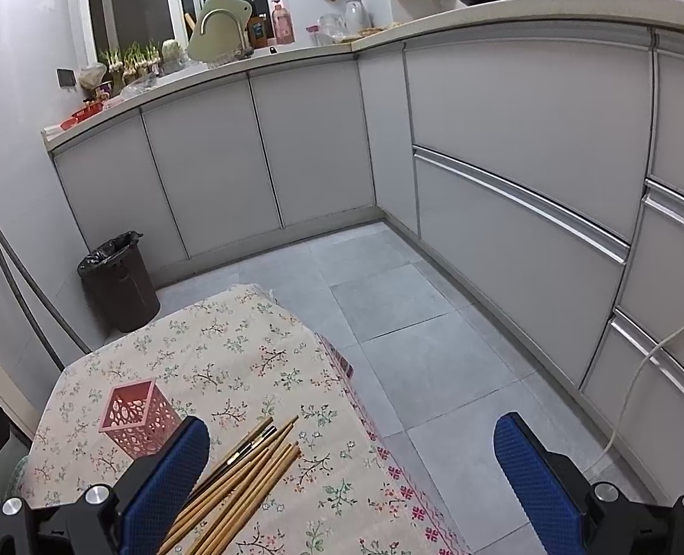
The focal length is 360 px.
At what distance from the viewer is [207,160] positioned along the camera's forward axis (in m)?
1.214

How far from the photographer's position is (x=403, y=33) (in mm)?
776

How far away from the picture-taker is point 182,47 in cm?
141.8

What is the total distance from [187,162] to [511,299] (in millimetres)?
1165

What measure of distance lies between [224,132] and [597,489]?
4.472 feet

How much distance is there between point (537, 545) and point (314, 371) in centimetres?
50.3

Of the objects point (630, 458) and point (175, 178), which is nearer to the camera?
point (630, 458)

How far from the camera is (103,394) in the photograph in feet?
1.690

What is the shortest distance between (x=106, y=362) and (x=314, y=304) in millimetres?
660

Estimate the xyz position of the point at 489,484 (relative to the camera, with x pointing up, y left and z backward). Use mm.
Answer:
(-381, -277, -538)

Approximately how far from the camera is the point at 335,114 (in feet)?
4.167

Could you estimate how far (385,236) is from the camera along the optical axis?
1.444 m

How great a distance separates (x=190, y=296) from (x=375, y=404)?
34.74 inches

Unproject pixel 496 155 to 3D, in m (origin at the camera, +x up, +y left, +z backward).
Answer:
(0.265, -0.319, -0.667)

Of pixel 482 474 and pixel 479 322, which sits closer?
pixel 482 474

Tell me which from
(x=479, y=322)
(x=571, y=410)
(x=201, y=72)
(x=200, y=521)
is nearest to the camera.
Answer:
(x=200, y=521)

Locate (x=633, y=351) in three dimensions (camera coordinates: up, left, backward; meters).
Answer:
(-0.103, -0.472, -0.420)

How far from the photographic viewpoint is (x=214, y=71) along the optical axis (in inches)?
41.31

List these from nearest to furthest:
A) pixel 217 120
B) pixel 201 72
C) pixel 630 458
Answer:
pixel 630 458 → pixel 201 72 → pixel 217 120

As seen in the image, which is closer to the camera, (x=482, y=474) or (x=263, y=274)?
(x=482, y=474)

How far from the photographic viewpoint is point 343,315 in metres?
1.050

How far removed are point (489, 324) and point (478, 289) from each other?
0.343ft

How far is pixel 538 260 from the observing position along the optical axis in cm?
63.2
